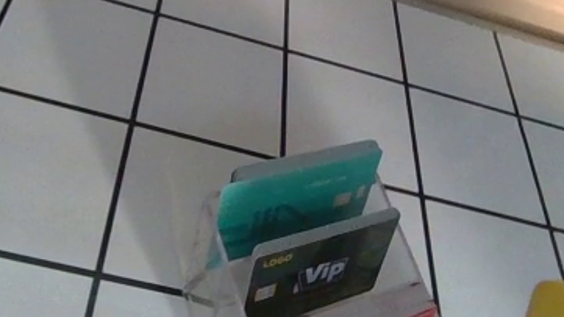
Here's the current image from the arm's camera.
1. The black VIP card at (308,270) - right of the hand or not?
Yes
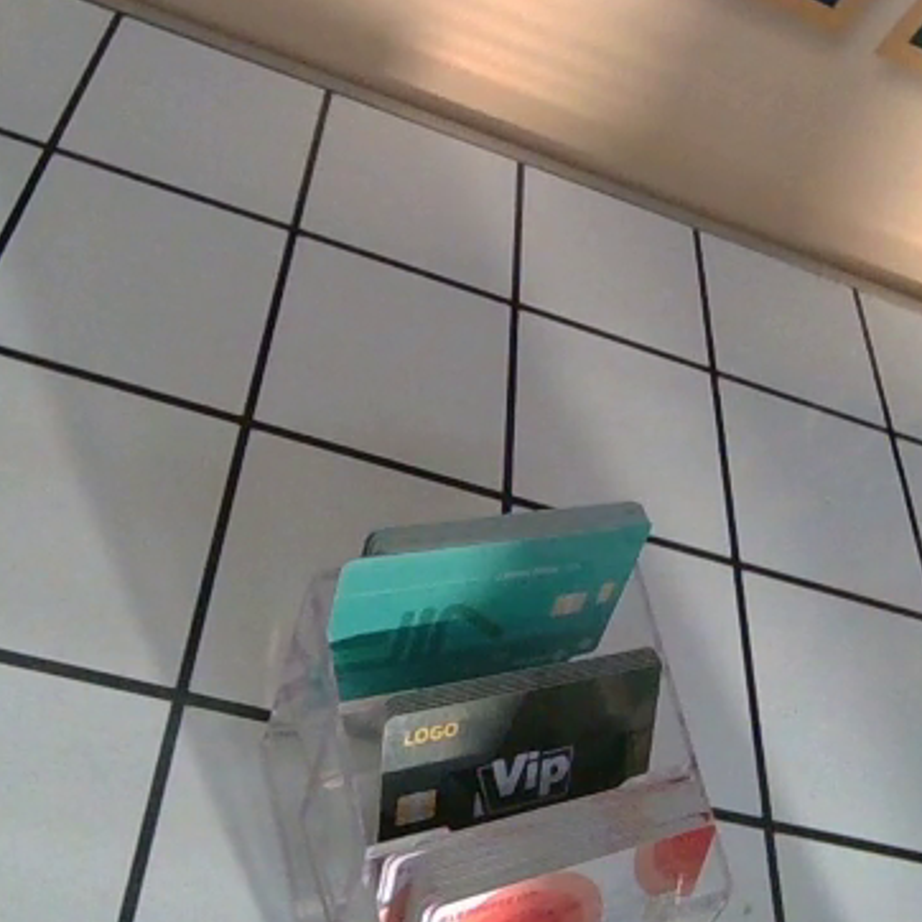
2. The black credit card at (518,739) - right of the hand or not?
Yes
